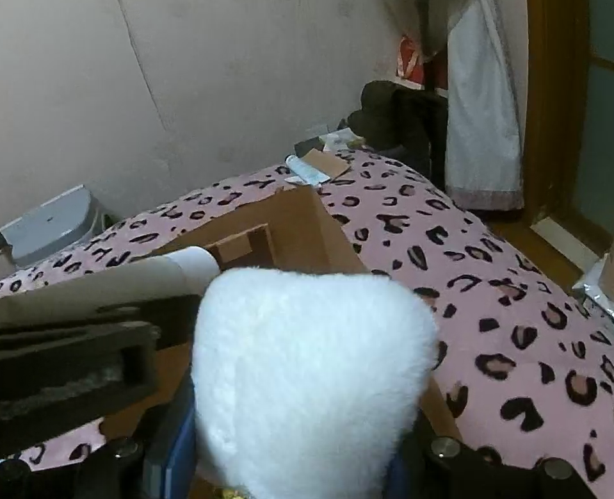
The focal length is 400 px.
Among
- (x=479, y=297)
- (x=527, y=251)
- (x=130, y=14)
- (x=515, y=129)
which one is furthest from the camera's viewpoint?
(x=527, y=251)

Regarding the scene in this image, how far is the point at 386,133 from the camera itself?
1190 mm

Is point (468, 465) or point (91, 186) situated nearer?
point (468, 465)

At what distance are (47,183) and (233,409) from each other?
1.302 meters

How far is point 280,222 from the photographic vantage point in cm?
28.6

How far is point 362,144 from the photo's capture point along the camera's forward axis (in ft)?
4.140

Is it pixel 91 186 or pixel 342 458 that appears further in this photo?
pixel 91 186

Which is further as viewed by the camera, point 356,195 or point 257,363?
point 356,195

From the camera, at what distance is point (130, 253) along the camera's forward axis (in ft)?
1.817

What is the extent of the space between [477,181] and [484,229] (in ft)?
2.546

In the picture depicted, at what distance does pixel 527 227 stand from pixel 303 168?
0.980 m

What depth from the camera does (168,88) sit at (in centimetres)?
108.3

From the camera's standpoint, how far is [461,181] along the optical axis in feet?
3.961

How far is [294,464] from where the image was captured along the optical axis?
0.251 ft

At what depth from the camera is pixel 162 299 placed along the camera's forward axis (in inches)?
5.48

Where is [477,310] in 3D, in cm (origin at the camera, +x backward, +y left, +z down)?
(-35.9, -16.8, 5.9)

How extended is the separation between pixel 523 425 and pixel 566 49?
1.098 metres

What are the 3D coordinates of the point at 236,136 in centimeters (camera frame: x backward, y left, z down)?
(-126.1, 23.0, -37.6)

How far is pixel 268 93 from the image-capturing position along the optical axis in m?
1.219

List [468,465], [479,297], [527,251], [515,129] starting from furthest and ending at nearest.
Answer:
1. [527,251]
2. [515,129]
3. [479,297]
4. [468,465]

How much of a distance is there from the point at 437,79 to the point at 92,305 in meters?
1.322

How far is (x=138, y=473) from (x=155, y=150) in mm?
1246

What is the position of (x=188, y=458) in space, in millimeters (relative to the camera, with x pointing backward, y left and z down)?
(-79, 27, 48)
